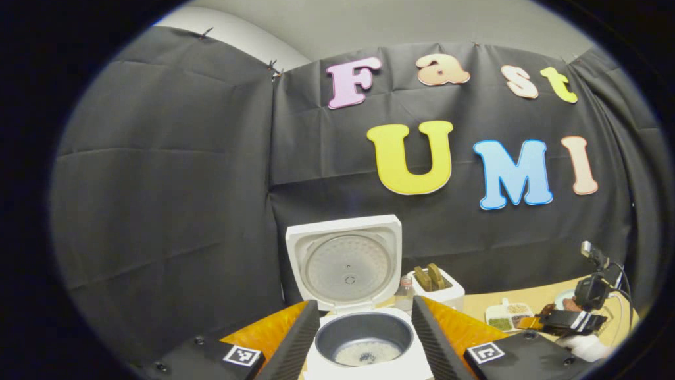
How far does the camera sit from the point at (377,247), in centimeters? 46 centimeters
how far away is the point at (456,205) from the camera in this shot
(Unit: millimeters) 745 millimeters
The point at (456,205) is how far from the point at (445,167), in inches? 7 inches
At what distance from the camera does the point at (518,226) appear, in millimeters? 622 millimeters
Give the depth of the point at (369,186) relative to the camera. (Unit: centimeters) 89 centimeters
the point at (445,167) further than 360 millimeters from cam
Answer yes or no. yes
